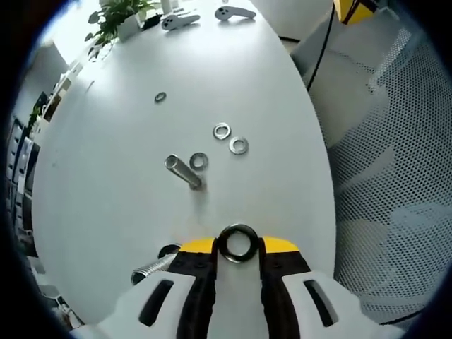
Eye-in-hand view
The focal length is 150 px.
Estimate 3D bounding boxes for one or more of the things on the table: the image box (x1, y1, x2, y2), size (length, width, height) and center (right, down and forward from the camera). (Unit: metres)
1. metal cylinder: [165, 155, 202, 189]; [0.012, 0.008, 0.062]; [-0.029, 0.006, 0.112] m

